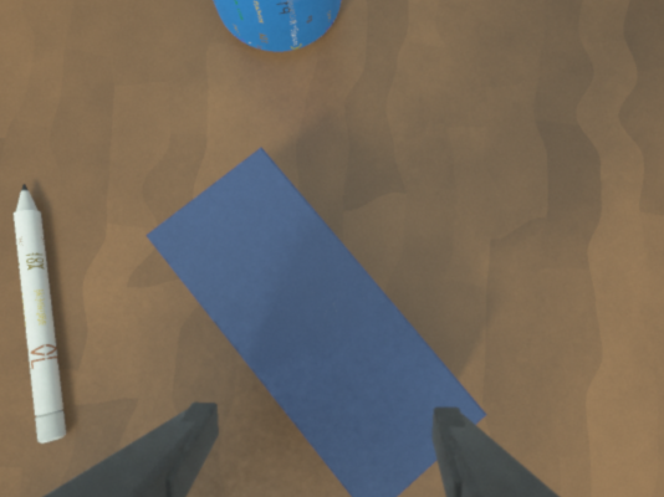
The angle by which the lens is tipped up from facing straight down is 9°.
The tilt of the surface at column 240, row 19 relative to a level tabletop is 90°.
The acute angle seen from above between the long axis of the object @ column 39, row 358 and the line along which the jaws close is 77°.
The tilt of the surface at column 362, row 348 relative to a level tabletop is 0°.
